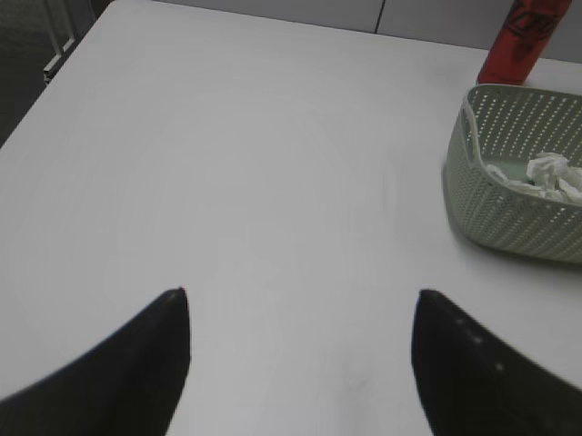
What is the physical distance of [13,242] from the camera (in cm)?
37.4

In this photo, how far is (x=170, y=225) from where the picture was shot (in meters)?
0.397

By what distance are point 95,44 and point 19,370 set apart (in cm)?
43.5

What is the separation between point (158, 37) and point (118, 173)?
0.269m

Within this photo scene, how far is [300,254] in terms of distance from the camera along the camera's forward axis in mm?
386

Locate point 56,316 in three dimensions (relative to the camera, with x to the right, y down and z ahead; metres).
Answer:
(-0.173, 0.084, 0.333)

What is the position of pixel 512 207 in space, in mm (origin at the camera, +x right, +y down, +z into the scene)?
(172, 3, 351)

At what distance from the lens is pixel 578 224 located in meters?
0.337

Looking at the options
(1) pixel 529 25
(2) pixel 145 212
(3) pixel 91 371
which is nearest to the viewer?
(3) pixel 91 371

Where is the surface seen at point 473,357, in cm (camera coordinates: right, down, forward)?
(3.4, 2.9, 8.5)

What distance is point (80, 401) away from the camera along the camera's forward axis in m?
0.069

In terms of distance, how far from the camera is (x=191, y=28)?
0.639 meters

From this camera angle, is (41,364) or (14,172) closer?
(41,364)

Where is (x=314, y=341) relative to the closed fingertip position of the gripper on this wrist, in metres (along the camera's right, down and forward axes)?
(0.015, 0.072, 0.214)

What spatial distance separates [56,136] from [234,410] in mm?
333

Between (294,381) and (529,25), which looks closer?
(294,381)

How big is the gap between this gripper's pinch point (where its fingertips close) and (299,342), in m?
0.225

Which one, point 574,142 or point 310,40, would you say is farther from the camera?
point 310,40

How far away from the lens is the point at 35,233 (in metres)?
0.381

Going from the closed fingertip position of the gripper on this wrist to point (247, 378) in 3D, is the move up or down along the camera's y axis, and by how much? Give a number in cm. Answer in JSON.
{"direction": "down", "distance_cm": 9.1}

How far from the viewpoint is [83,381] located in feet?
0.246

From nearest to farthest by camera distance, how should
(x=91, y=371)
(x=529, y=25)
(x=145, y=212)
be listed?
(x=91, y=371) < (x=145, y=212) < (x=529, y=25)

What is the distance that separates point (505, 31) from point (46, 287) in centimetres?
59.6

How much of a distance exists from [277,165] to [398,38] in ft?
1.207

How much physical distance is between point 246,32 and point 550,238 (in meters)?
0.480

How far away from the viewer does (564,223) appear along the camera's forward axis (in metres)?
0.342

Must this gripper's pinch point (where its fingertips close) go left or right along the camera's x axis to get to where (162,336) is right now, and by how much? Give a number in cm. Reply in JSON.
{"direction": "left", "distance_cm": 3.0}
